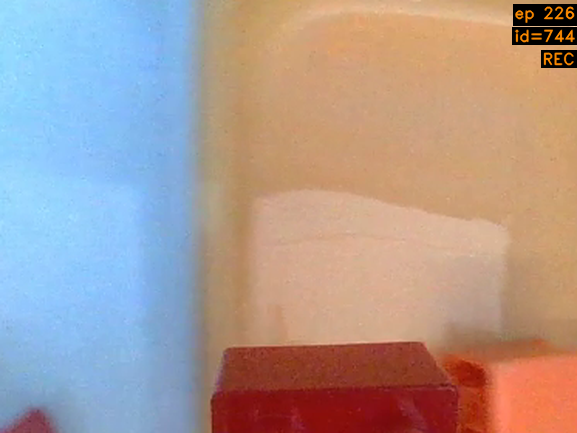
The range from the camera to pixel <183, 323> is 18 centimeters.
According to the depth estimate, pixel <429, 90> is 20 centimeters from the camera.
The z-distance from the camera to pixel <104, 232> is 18 centimeters.
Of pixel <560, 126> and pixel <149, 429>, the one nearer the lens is pixel <149, 429>.
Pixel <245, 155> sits 19 centimeters from the camera.
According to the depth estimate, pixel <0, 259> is 17 centimeters from the camera.
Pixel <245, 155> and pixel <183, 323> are 5 centimeters apart.
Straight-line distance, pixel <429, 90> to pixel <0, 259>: 14 centimeters.
